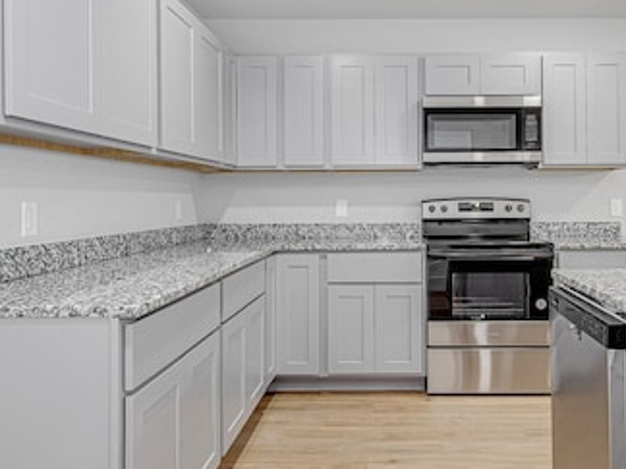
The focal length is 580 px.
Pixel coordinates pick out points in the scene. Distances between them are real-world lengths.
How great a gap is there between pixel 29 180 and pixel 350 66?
2168 mm

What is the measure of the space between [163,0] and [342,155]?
156cm

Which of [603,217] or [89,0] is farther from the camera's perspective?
[603,217]

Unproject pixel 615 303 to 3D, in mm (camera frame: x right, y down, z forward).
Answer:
(853, 195, 1554)

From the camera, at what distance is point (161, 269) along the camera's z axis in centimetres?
243

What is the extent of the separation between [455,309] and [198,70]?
6.71 feet

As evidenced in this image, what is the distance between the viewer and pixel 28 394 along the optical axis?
1605mm

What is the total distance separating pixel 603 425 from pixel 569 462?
1.39 feet

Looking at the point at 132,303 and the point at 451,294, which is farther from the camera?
the point at 451,294

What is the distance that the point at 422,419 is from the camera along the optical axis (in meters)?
3.19

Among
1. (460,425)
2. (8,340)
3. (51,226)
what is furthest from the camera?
(460,425)

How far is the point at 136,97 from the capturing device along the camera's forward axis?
2.36 meters

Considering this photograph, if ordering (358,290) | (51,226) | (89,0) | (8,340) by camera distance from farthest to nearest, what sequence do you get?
(358,290), (51,226), (89,0), (8,340)

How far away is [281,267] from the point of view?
12.0 ft

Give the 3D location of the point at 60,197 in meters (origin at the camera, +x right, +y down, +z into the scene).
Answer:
(-1.02, -0.16, 2.48)

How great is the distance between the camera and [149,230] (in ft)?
11.0

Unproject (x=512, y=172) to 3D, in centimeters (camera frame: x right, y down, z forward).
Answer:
(144, -45, 400)

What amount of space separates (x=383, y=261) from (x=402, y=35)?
1684mm

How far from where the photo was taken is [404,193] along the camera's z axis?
410 cm

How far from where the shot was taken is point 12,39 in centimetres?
160

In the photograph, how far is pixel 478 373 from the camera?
3.49m

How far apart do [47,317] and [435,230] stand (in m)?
2.82
